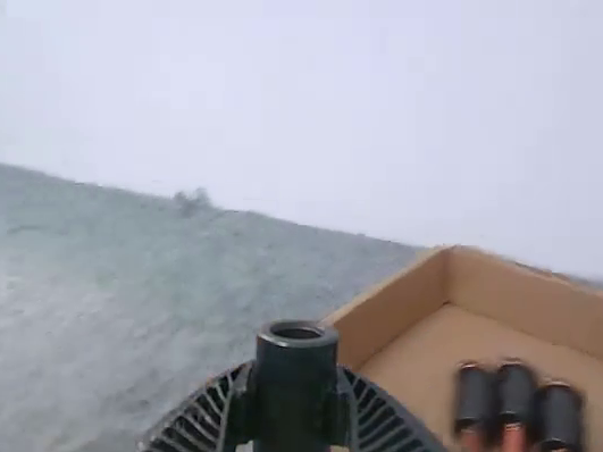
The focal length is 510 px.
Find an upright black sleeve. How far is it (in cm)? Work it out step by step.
Location: (294, 415)
Edge pixels: (250, 406), (341, 406)
Size in pixels = 341 - 250 = 91 px
Actual size ~ 2.1 cm
Distance from the camera = focal length * actual size / size in pixels = 510 * 2.1 / 91 = 11.8 cm
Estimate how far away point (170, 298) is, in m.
0.338
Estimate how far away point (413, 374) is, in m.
0.265
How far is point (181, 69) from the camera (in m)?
0.427
